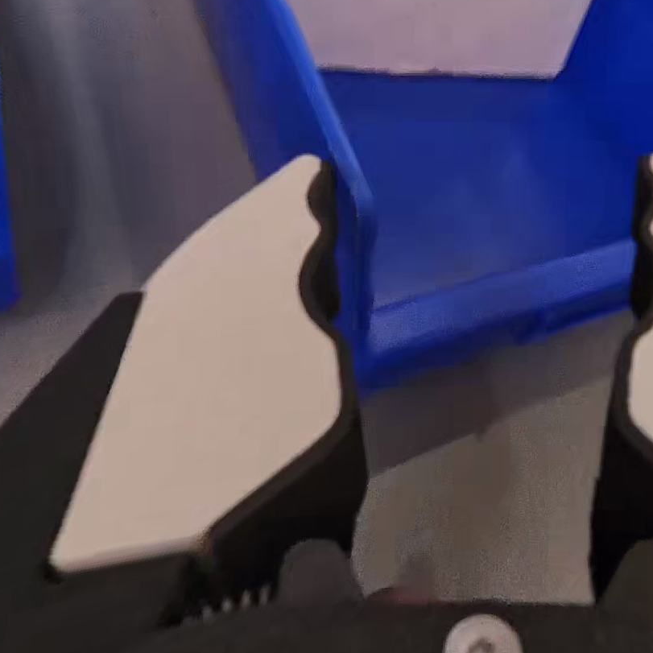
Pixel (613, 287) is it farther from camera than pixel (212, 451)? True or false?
true
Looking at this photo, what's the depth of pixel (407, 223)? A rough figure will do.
Looking through the camera, pixel (407, 223) is about 26 cm away.
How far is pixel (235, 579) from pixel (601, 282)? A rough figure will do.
Between pixel (235, 579) and pixel (601, 282), the distance is 16 cm.
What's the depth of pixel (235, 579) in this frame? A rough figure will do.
Seen from the camera, pixel (235, 579) lies at a depth of 7 cm.
